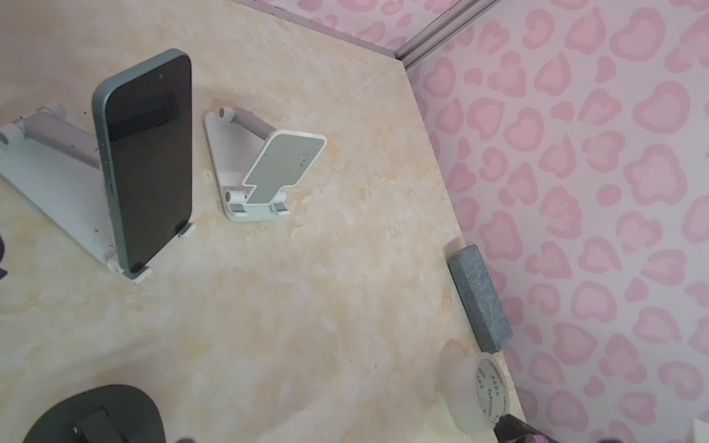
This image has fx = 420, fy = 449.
Work out how far the spot at (38, 40) is from the camera's viewpoint. (Unit: cm)
Depth: 36.1 cm.

what is distance of the white stand at (56, 173) to the camera
(Unit: cm)
I'd say 33.3 cm.

Which one is more in the foreground, the spot at (432, 109) or the spot at (276, 399)?
The spot at (276, 399) is in front.

Which is at a greater distance from the camera, the spot at (212, 145) or the spot at (535, 243)?
The spot at (535, 243) is deeper.

how far away is the spot at (572, 328) from the camera in this shot
(Unit: cm)
That's 69.9 cm.

So how far away from us is the spot at (417, 4) in this picture in cm?
70.4 cm or so.

